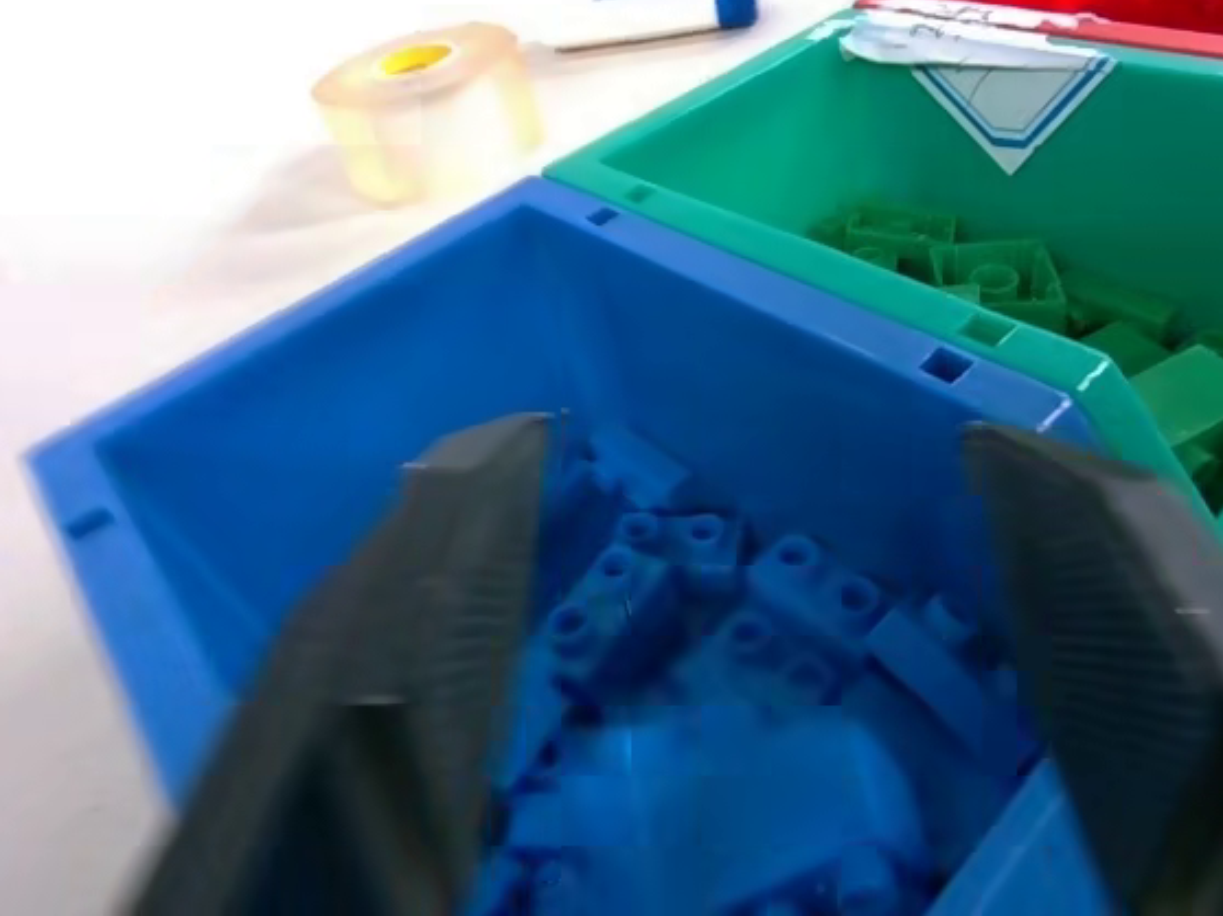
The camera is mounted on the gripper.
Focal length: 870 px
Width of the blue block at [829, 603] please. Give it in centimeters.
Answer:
It measures about 1.7 cm.
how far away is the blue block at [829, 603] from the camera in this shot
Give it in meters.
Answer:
Around 0.185 m.
